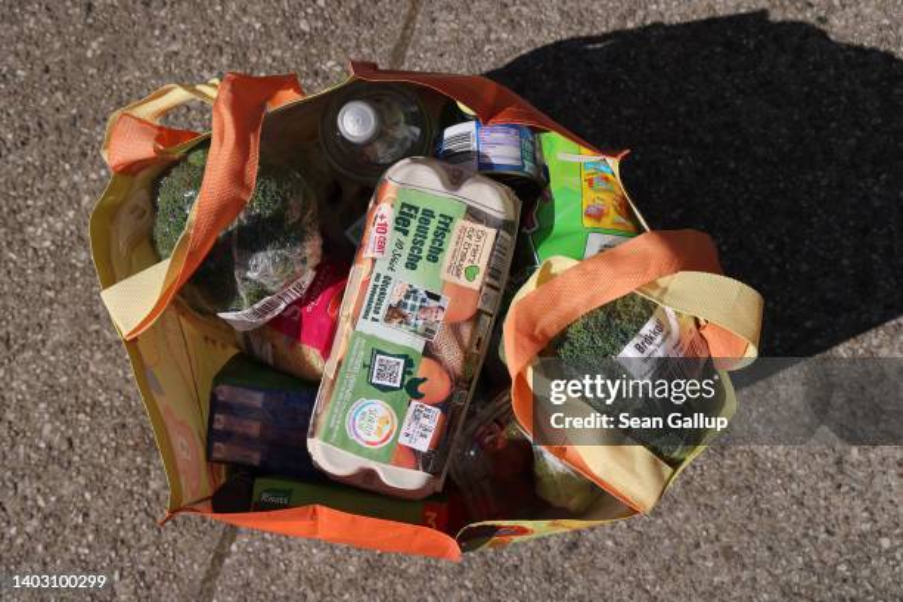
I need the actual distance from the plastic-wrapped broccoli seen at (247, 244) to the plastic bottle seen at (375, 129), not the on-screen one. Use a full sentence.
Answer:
From the plastic-wrapped broccoli seen at (247, 244) to the plastic bottle seen at (375, 129) it is 127 millimetres.
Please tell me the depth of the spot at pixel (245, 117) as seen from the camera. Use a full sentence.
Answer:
The camera is separated from the spot at pixel (245, 117) by 889 millimetres.
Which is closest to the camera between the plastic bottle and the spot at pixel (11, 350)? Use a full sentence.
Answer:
The nearer to the camera, of the plastic bottle and the spot at pixel (11, 350), is the plastic bottle.
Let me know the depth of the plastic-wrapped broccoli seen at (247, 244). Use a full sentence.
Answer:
The estimated depth of the plastic-wrapped broccoli seen at (247, 244) from the camera is 925 millimetres.
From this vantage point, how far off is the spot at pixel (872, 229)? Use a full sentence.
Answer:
The estimated depth of the spot at pixel (872, 229) from the camera is 1103 millimetres.
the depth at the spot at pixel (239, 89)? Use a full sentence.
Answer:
Seen from the camera, the spot at pixel (239, 89) lies at a depth of 901 millimetres.
